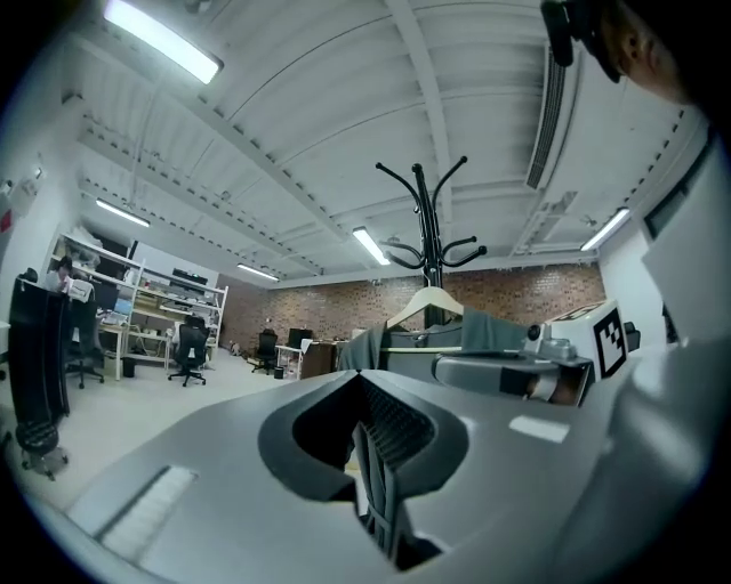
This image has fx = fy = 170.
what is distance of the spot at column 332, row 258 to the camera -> 3.97 metres
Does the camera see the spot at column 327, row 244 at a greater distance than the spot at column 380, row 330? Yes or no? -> yes
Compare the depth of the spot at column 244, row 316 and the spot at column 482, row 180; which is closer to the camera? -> the spot at column 482, row 180
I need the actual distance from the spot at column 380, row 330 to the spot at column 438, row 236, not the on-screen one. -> 0.29 metres
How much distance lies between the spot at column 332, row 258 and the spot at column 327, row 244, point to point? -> 0.65 metres
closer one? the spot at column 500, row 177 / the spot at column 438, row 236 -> the spot at column 438, row 236
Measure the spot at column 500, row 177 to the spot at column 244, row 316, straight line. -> 7.66 metres
